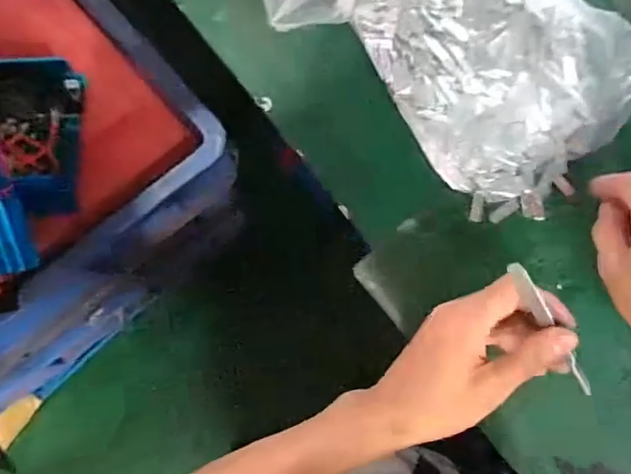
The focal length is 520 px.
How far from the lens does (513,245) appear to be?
1.272 ft

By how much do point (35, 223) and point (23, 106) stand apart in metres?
0.115

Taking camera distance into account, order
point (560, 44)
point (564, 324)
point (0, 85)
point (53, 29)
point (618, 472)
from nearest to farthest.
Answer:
point (564, 324)
point (618, 472)
point (560, 44)
point (0, 85)
point (53, 29)

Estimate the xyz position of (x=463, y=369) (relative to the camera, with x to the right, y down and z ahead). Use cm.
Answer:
(9.3, 8.1, 30.4)

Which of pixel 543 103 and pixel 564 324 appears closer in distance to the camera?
pixel 564 324

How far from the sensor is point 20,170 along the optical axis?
21.48 inches

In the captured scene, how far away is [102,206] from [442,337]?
0.443 meters

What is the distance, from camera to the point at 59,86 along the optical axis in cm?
56.2

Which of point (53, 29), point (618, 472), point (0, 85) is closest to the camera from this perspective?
point (618, 472)

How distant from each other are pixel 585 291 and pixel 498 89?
0.171 m

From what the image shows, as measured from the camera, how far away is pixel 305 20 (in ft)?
1.304

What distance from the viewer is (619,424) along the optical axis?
35.6 cm

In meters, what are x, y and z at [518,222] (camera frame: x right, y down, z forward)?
(0.161, -0.011, 0.390)

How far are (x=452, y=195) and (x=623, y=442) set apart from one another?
0.225m

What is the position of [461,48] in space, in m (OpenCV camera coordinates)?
(0.119, -0.150, 0.408)

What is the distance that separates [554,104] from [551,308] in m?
0.178

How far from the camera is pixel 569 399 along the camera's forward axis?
0.367 m

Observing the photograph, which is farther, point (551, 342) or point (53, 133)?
point (53, 133)

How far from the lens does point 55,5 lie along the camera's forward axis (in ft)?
2.389

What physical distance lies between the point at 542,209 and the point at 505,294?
0.380 ft

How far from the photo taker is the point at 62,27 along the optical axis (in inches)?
29.24

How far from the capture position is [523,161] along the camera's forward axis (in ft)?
1.283

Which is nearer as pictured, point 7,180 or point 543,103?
point 543,103
